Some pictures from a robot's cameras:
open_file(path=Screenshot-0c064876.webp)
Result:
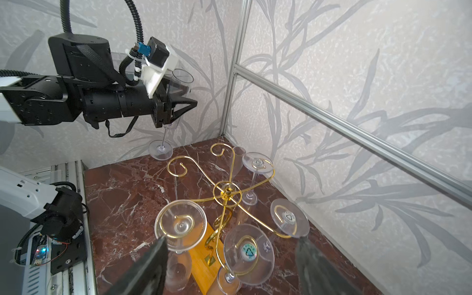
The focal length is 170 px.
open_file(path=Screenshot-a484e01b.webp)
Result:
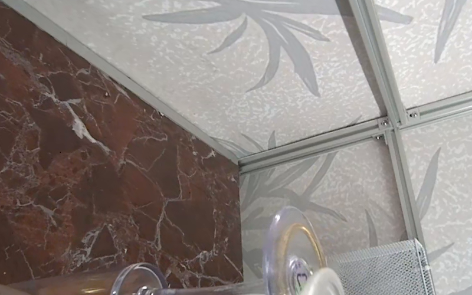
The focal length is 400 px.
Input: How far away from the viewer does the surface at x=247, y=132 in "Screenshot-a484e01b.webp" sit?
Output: 90.3 centimetres.
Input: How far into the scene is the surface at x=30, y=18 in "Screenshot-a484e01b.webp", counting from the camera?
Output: 54.7 centimetres.
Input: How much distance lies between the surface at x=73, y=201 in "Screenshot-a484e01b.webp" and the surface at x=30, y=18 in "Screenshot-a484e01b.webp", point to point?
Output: 22.1 centimetres.
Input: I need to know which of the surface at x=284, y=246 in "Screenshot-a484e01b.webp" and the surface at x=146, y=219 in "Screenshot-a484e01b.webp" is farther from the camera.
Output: The surface at x=146, y=219 in "Screenshot-a484e01b.webp".
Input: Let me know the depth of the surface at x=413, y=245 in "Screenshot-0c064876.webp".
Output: 49.6 centimetres.
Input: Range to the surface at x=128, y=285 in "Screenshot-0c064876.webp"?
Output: 6.2 centimetres.
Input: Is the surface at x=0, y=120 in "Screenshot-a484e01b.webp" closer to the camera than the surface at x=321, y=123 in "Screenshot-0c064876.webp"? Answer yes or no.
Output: Yes.
